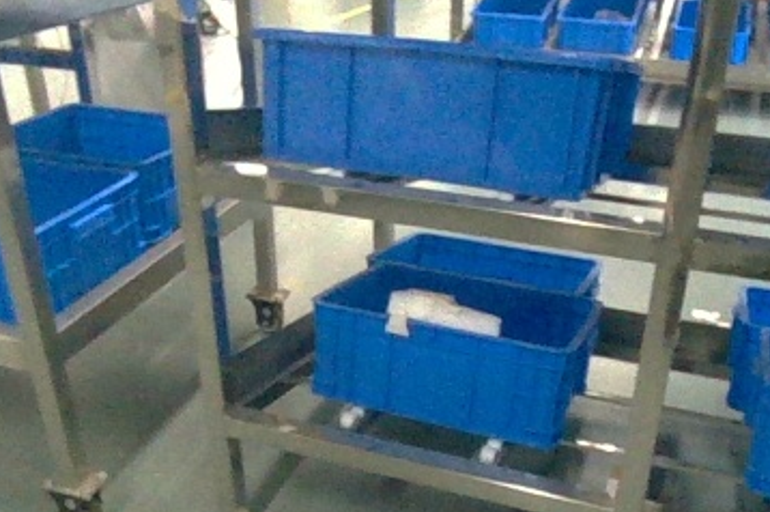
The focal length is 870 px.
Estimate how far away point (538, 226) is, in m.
1.041
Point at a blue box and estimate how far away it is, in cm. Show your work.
Position in the image: (508, 384)
Endpoints: (316, 327), (582, 377)
Size in pixels = sqrt((582 - 316)^2 + (377 - 327)^2) = 271 px
Physical size: about 42.8 cm
Depth = focal length * physical size / size in pixels = 870 * 42.8 / 271 = 137.4 cm
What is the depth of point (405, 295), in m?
1.344
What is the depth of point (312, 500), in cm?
164.0
